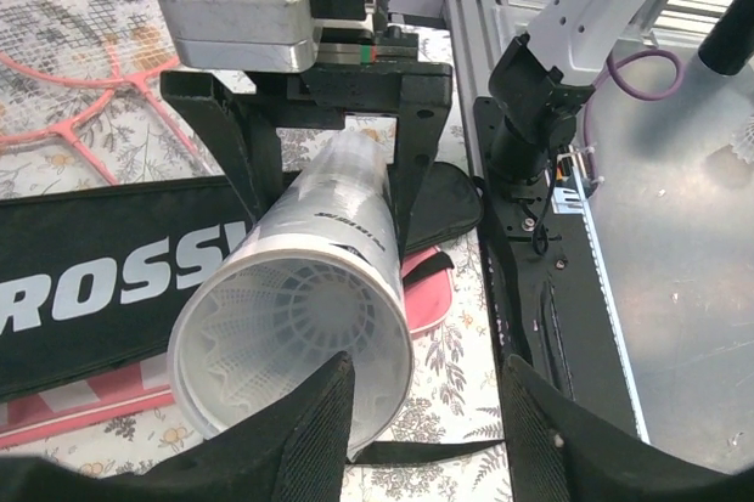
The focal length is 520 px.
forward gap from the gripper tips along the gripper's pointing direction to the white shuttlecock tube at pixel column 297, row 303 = 1.6 inches.
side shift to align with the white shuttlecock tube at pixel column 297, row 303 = 2.0 inches left.
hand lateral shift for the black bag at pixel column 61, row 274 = 11.7 inches left.
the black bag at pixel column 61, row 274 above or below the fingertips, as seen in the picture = Above.
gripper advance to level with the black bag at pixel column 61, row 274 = 7.7 inches.
